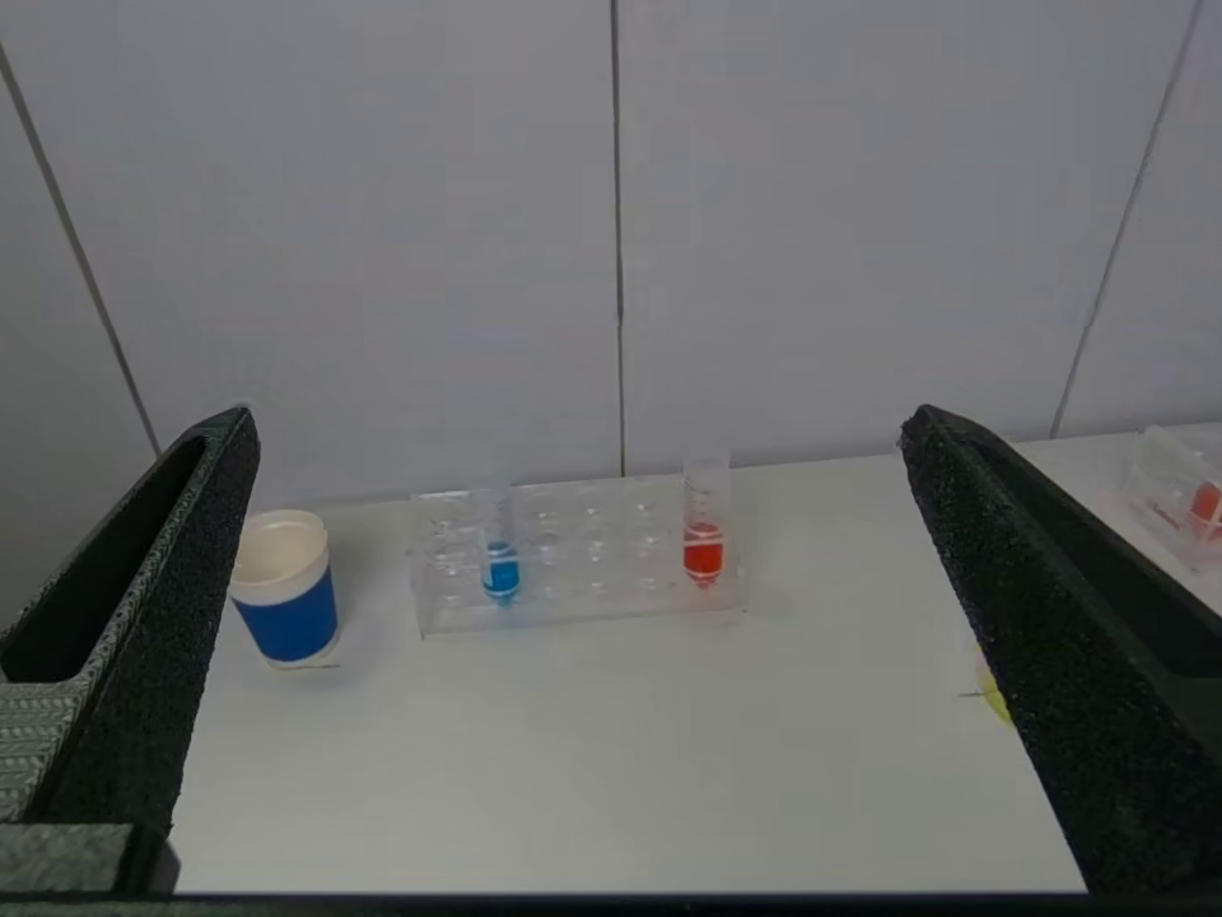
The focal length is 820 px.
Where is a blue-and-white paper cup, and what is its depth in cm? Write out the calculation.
Position in the image: (280, 590)
Edge pixels: (271, 512), (291, 666)
Apparent size = √((291 − 271)² + (666 − 512)²) = 155 px
True size ≈ 10.9 cm
Distance from the camera = focal length × true size ÷ apparent size = 820 × 10.9 ÷ 155 = 57.7 cm
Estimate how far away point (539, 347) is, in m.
0.670
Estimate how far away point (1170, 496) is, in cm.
61.9
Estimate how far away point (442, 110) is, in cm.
55.6
